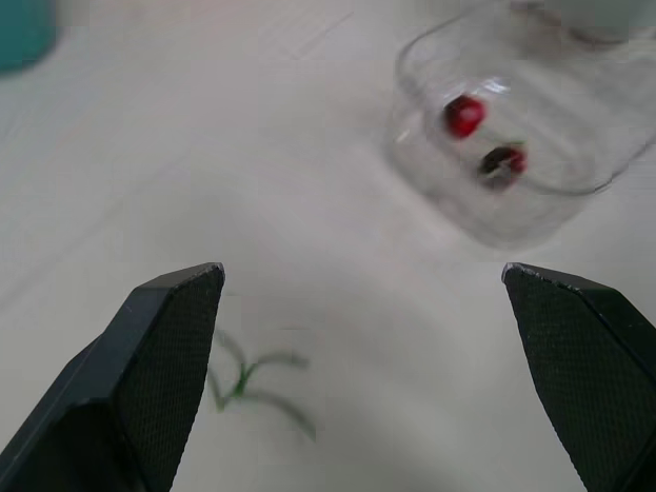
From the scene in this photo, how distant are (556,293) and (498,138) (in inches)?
10.96

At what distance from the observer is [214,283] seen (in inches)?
3.80

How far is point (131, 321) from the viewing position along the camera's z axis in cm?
6.6

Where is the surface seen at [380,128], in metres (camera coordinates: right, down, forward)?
(0.042, -0.093, 0.326)

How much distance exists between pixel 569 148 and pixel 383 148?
0.15 meters

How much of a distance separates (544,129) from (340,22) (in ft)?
0.68

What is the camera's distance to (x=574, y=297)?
76 millimetres

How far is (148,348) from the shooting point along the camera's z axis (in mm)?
63

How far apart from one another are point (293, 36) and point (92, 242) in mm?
251

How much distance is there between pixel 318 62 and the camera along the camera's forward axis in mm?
361

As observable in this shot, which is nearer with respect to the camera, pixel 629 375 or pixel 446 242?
pixel 629 375

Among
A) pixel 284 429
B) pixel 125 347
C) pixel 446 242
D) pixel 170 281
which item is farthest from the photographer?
pixel 446 242

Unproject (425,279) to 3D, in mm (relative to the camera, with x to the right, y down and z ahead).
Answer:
(63, 22, 268)

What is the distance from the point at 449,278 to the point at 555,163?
139mm

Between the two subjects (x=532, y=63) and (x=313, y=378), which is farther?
(x=532, y=63)

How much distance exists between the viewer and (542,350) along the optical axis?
85 mm

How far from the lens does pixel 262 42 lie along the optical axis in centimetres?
37.0

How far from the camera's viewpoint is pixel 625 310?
0.07 metres

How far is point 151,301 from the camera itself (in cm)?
7.1

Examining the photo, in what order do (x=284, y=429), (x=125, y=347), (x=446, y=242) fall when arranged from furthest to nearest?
(x=446, y=242) → (x=284, y=429) → (x=125, y=347)

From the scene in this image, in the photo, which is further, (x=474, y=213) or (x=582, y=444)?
(x=474, y=213)

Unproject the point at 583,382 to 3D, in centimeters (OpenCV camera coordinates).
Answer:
(4.5, 2.4, 7.2)

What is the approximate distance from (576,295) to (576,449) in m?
0.03
